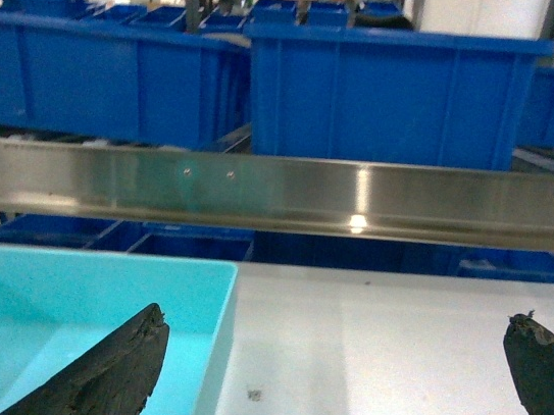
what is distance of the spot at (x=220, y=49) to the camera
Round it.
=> Around 0.63m.
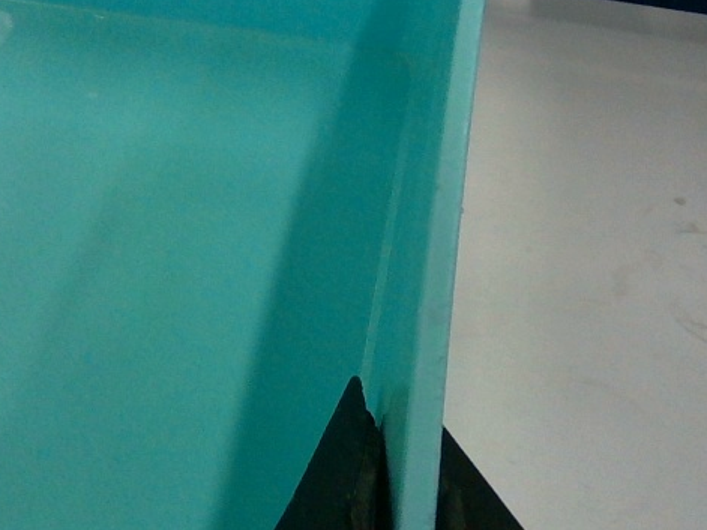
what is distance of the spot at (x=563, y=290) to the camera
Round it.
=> Around 0.29m.
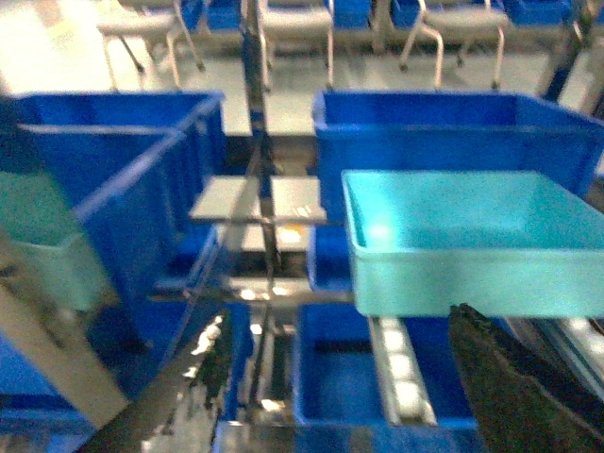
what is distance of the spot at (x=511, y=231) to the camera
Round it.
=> Around 0.64m.
